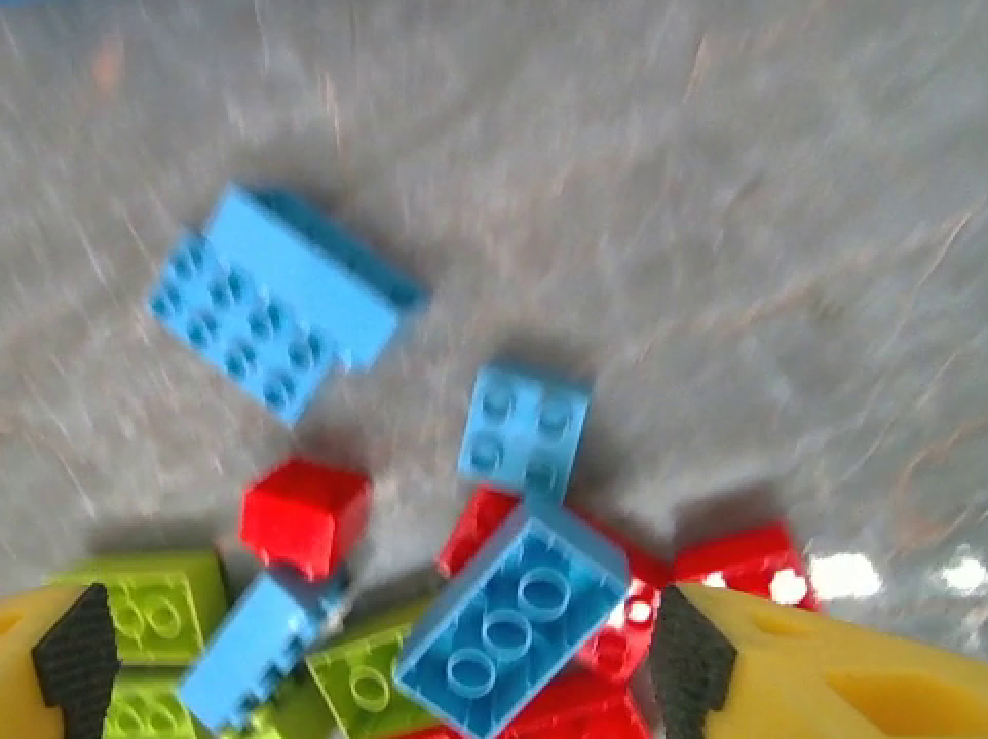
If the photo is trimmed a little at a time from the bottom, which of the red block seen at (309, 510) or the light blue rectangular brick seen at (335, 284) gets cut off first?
the red block
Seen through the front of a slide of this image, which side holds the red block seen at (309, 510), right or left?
left
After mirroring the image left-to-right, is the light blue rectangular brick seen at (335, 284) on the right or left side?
right
